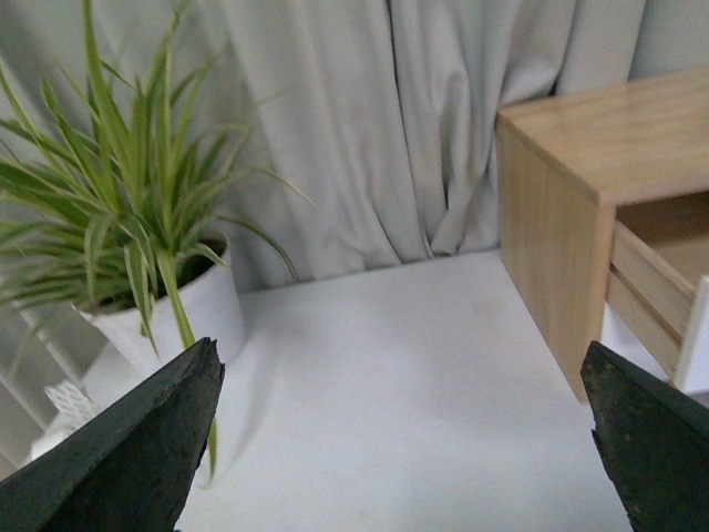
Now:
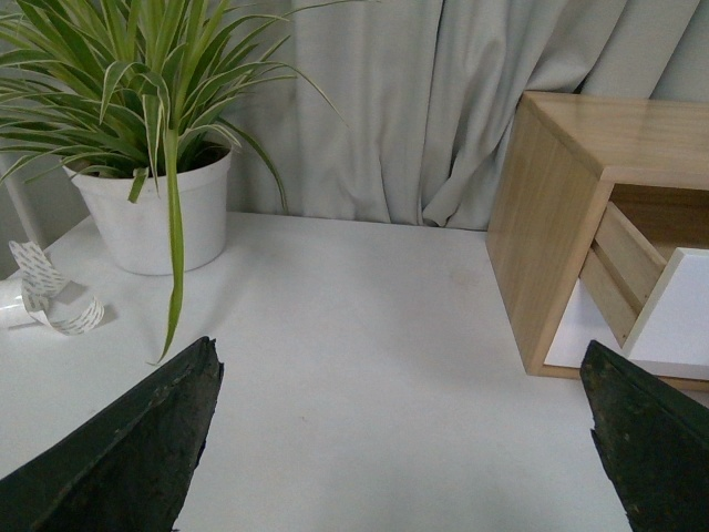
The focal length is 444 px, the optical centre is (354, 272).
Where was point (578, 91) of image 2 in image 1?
[553, 92]
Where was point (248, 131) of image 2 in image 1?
[241, 216]
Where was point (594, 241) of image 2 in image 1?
[611, 264]
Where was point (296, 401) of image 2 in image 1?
[351, 494]
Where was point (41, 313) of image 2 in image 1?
hidden
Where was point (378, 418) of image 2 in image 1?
[438, 493]
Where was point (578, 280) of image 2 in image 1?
[607, 304]
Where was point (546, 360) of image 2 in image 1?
hidden
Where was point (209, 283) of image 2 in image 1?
[240, 379]
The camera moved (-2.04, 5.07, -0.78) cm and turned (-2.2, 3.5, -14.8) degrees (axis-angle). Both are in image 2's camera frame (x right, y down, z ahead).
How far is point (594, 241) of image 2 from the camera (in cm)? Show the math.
Same point in image 1: (611, 264)
Lens distortion: small
Without the rotation = (611, 264) rotated by (2.2, -3.5, 14.8) degrees = (572, 308)
Disparity in y = 308 - 241 = 67 px
Pixels from centre = 308 - 272 = 36 px
Depth = (focal length × move down - pixels from centre × move ahead) / disparity = (444 × 5.07 - 36 × (-0.78)) / 67 = (2251.08 - (-28.08)) / 67 = 2279.16 / 67 = 34.0 cm
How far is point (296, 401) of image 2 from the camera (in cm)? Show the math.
Same point in image 1: (351, 494)
Lens distortion: small
Without the rotation = (351, 494) rotated by (2.2, -3.5, 14.8) degrees = (271, 463)
Disparity in y = 463 - 401 = 62 px
Pixels from centre = 463 - 272 = 191 px
Depth = (focal length × move down - pixels from centre × move ahead) / disparity = (444 × 5.07 - 191 × (-0.78)) / 62 = (2251.08 - (-148.98)) / 62 = 2400.06 / 62 = 38.7 cm
